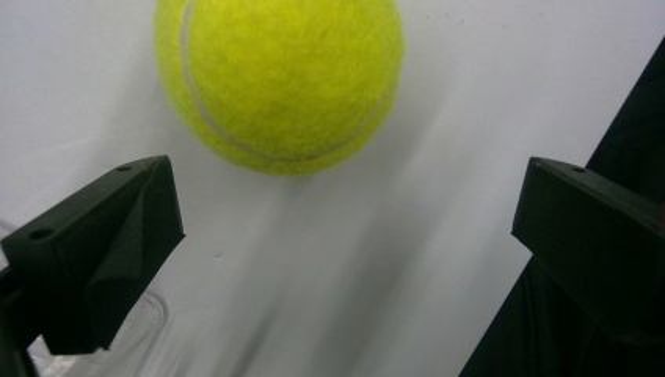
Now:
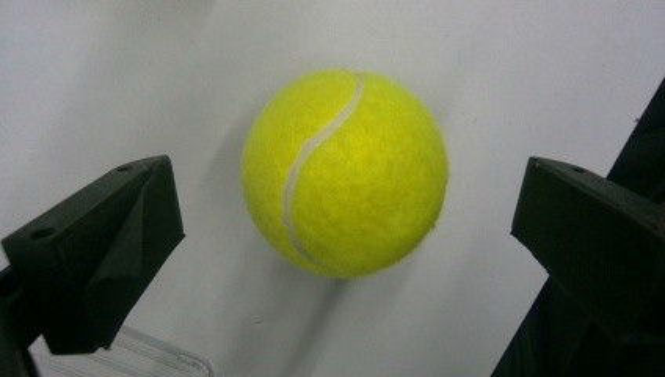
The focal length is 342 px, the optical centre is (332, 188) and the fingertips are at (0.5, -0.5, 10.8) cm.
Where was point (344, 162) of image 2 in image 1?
[244, 10]
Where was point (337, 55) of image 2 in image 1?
out of view
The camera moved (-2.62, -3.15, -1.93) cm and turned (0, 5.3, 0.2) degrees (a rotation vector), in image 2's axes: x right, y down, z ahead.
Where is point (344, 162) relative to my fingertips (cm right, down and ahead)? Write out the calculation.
In image 1: (244, 10)
Lens distortion: small
Corrected for the turn = (244, 10) rotated by (0, -5.3, -0.2) degrees = (209, 5)
Shift in y = 5 − 162 = -157 px
Pixels from centre = 5 − 188 = -183 px
Depth = (focal length × move down − pixels from centre × move ahead) ÷ shift = (342 × (-3.15) − (-183) × (-1.93)) ÷ (-157) = (-1077.3 − 353.19) ÷ (-157) = -1430.49 ÷ (-157) = 9.1 cm
Right of the camera = (x − centre x) × depth ÷ focal length = (344 − 332) × 9.1 ÷ 342 = 0.3 cm
Down from the camera = (y − centre y) × depth ÷ focal length = (162 − 188) × 9.1 ÷ 342 = -0.7 cm
Offset = (right, down, depth) − fingertips = (0.3, -0.7, 9.1) − (0.5, -0.5, 10.8) = (-0.2, -0.2, -1.7) cm
Would closing now pinch that exact spot? yes
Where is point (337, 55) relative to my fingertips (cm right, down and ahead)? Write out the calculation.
In image 1: out of view, so can't triangulate
Estimated depth ≈ 14.3 cm
Right of the camera = (x − centre x) × depth ÷ focal length = (337 − 332) × 14.3 ÷ 342 = 0.2 cm
Down from the camera = (y − centre y) × depth ÷ focal length = (55 − 188) × 14.3 ÷ 342 = -5.6 cm
Offset = (right, down, depth) − fingertips = (0.2, -5.6, 14.3) − (0.5, -0.5, 10.8) = (-0.3, -5.1, 3.5) cm
Would closing now pinch that exact spot? no
